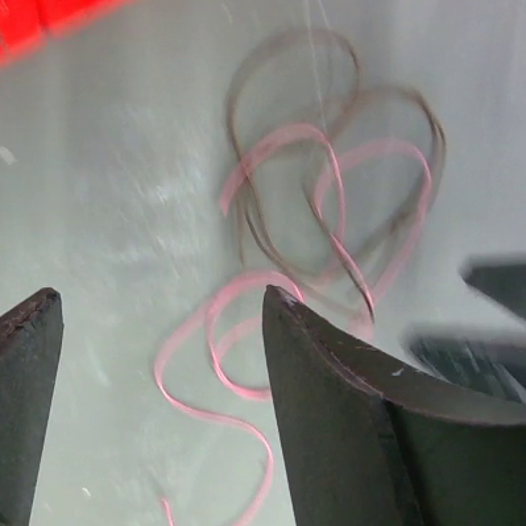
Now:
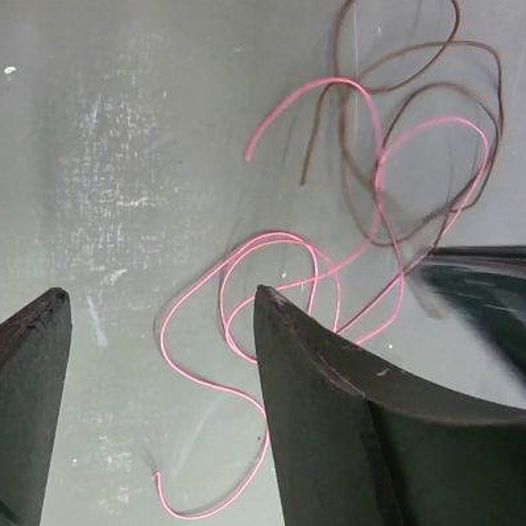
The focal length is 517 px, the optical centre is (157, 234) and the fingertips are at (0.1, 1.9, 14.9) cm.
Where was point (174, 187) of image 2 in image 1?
[159, 239]
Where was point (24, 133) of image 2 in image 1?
[23, 206]
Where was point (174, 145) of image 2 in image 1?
[156, 203]
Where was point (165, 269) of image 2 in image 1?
[157, 313]
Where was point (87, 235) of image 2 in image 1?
[83, 288]
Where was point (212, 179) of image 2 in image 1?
[194, 230]
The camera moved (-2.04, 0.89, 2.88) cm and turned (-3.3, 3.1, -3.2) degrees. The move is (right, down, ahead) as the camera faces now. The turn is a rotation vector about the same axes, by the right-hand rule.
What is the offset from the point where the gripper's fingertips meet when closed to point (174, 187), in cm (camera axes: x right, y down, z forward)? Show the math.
In image 1: (159, 239)
Lens distortion: small
Without the rotation = (159, 239) rotated by (3.3, -3.1, 3.2) degrees = (132, 209)
Disparity in x = 132 - 174 = -42 px
Pixels from centre = 132 - 157 = -25 px
Depth = (focal length * move right - pixels from centre * move ahead) / disparity = (517 * (-2.04) - (-25) * 2.88) / (-42) = (-1054.68 - (-72)) / (-42) = -982.68 / (-42) = 23.4 cm
Right of the camera = (x - centre x) * depth / focal length = (174 - 157) * 23.4 / 517 = 0.8 cm
Down from the camera = (y - centre y) * depth / focal length = (187 - 234) * 23.4 / 517 = -2.1 cm
Offset = (right, down, depth) - fingertips = (0.8, -2.1, 23.4) - (0.1, 1.9, 14.9) = (0.7, -4.0, 8.5) cm
Would closing now pinch that exact spot? no
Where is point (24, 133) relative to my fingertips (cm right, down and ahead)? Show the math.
In image 1: (23, 206)
Lens distortion: small
Without the rotation = (23, 206) rotated by (3.3, -3.1, 3.2) degrees = (-5, 167)
Disparity in y = 167 - 133 = 34 px
Pixels from centre = 167 - 234 = -67 px
Depth = (focal length * move down - pixels from centre * move ahead) / disparity = (517 * 0.89 - (-67) * 2.88) / 34 = (460.13 - (-192.96)) / 34 = 653.09 / 34 = 19.2 cm
Right of the camera = (x - centre x) * depth / focal length = (24 - 157) * 19.2 / 517 = -4.9 cm
Down from the camera = (y - centre y) * depth / focal length = (133 - 234) * 19.2 / 517 = -3.8 cm
Offset = (right, down, depth) - fingertips = (-4.9, -3.8, 19.2) - (0.1, 1.9, 14.9) = (-5.0, -5.7, 4.3) cm
Would closing now pinch that exact spot? no
